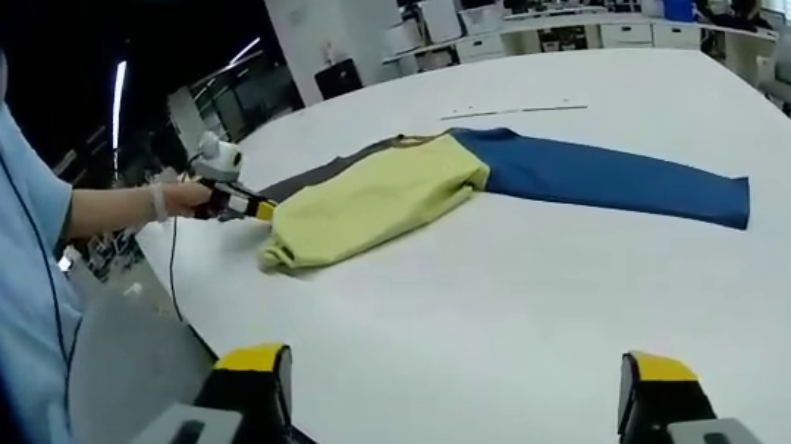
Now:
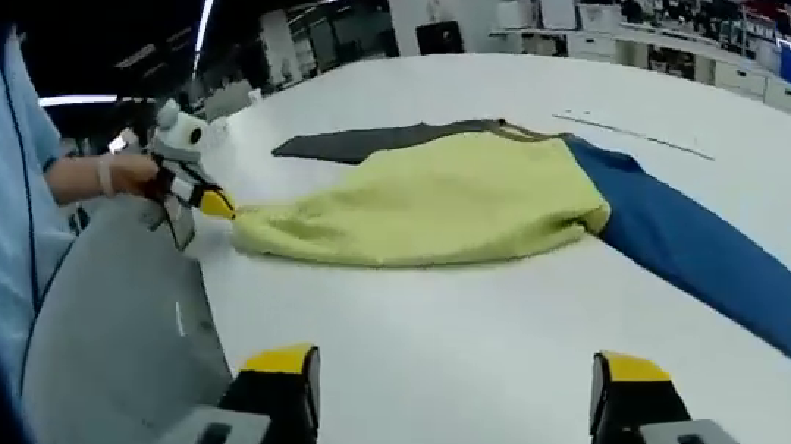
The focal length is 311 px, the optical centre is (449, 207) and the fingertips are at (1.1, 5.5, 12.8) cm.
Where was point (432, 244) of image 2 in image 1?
[360, 236]
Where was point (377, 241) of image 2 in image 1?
[318, 247]
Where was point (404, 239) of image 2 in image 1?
[338, 240]
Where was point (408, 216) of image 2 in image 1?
[337, 224]
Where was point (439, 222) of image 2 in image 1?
[364, 218]
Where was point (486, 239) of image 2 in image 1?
[399, 219]
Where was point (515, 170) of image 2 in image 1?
[413, 167]
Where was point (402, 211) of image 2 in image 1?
[332, 222]
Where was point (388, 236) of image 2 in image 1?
[325, 242]
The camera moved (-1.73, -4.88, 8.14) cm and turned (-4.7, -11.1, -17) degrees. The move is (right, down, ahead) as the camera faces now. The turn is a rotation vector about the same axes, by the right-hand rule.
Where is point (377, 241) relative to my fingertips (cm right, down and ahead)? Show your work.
Match in image 1: (318, 247)
Lens distortion: small
With the camera's turn undone = (318, 247) rotated by (4.7, 11.1, 17) degrees = (382, 191)
Parallax in y = 191 - 241 = -50 px
Pixels from centre = 191 - 207 = -16 px
Depth = (focal length · move down - pixels from centre · move ahead) / parallax = (311 · (-4.88) - (-16) · 8.14) / (-50) = (-1517.68 - (-130.24)) / (-50) = -1387.44 / (-50) = 27.7 cm
Right of the camera = (x - centre x) · depth / focal length = (377 - 449) · 27.7 / 311 = -6.4 cm
Down from the camera = (y - centre y) · depth / focal length = (241 - 207) · 27.7 / 311 = 3.0 cm
Offset = (right, down, depth) - fingertips = (-6.4, 3.0, 27.7) - (1.1, 5.5, 12.8) = (-7.5, -2.5, 14.9) cm
Would closing now pinch that exact spot? no
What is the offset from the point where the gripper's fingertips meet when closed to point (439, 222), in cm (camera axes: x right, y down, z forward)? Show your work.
Match in image 1: (364, 218)
Lens distortion: small
With the camera's turn undone = (364, 218) rotated by (4.7, 11.1, 17) degrees = (429, 177)
Parallax in y = 177 - 222 = -45 px
Pixels from centre = 177 - 207 = -30 px
Depth = (focal length · move down - pixels from centre · move ahead) / parallax = (311 · (-4.88) - (-30) · 8.14) / (-45) = (-1517.68 - (-244.2)) / (-45) = -1273.48 / (-45) = 28.3 cm
Right of the camera = (x - centre x) · depth / focal length = (439 - 449) · 28.3 / 311 = -0.9 cm
Down from the camera = (y - centre y) · depth / focal length = (222 - 207) · 28.3 / 311 = 1.4 cm
Offset = (right, down, depth) - fingertips = (-0.9, 1.4, 28.3) - (1.1, 5.5, 12.8) = (-2.0, -4.1, 15.5) cm
Would closing now pinch that exact spot? no
